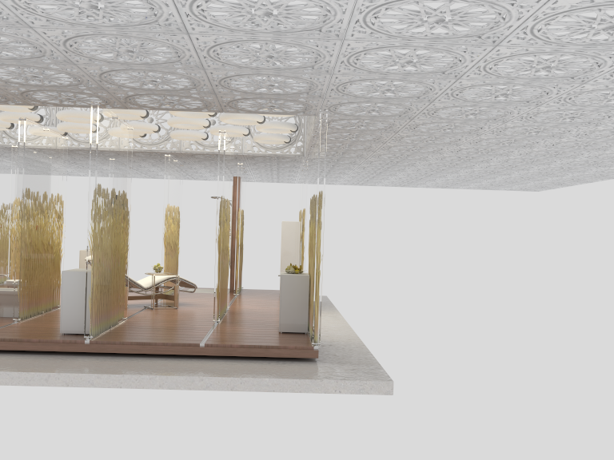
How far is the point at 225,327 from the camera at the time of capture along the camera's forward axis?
9096mm

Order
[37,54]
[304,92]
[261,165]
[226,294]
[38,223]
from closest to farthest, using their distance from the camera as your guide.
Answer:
[37,54] < [304,92] < [38,223] < [226,294] < [261,165]

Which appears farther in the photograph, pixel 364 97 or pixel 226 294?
pixel 226 294

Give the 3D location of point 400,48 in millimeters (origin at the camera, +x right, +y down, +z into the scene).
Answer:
(773, -1510, 5918)

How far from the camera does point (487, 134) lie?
1048cm

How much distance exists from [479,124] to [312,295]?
11.6 ft

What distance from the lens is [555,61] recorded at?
6162 millimetres

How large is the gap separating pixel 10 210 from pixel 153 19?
7894mm

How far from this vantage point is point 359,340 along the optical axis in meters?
9.49

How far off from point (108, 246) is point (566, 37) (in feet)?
17.9

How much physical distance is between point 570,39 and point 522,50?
1.46 ft

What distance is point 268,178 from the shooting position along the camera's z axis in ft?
65.3

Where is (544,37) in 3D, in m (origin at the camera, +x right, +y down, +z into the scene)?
(1.82, -1.48, 5.48)

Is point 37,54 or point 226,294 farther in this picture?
point 226,294

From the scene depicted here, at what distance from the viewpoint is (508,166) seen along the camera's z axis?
14791mm

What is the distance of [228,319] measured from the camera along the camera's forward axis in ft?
32.7

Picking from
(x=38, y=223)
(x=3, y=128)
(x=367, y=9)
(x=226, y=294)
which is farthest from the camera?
(x=3, y=128)

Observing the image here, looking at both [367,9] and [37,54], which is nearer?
[367,9]

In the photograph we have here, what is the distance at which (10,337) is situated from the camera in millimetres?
7730

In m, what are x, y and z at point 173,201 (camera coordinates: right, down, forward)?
(-2.52, -0.54, 13.40)

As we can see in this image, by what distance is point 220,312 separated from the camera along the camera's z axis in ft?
31.3

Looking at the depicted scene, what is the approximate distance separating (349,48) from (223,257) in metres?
4.53

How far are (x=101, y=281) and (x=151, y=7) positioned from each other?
12.8ft
